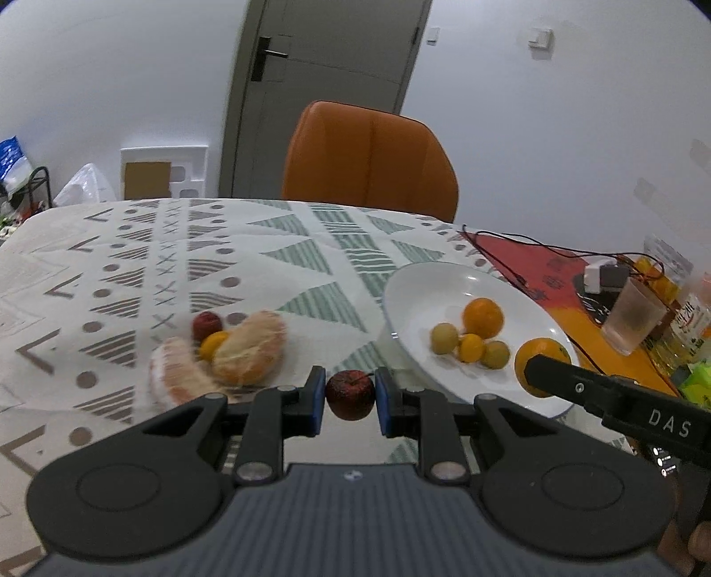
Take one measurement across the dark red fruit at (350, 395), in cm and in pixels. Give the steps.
Physical size ≈ 2.1 cm
Edges: (350, 370), (350, 420)
Size in pixels = 420 - 370 = 50 px
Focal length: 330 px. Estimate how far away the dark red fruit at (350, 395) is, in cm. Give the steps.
Distance from the camera = focal length * physical size / size in pixels = 330 * 2.1 / 50 = 13.9 cm
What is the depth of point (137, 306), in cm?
23.7
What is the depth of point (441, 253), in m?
0.46
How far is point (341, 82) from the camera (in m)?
1.41
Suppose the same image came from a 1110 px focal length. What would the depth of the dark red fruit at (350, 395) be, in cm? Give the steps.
Distance from the camera = focal length * physical size / size in pixels = 1110 * 2.1 / 50 = 46.6 cm
